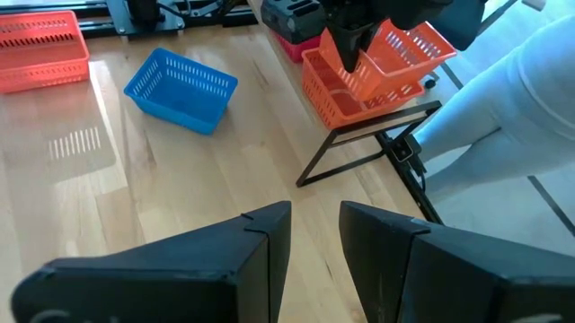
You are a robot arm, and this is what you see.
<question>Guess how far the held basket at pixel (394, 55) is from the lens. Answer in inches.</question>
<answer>16.5 in.</answer>
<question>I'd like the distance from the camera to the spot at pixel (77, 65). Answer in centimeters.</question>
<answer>47.8 cm.</answer>
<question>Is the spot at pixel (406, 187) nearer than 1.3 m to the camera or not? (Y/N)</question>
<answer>Y.</answer>
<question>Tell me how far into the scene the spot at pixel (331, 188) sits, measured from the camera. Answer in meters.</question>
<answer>0.549 m.</answer>
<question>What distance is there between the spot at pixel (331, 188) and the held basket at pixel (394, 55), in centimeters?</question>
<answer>25.2 cm.</answer>
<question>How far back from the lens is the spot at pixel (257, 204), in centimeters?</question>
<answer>49.8 cm.</answer>
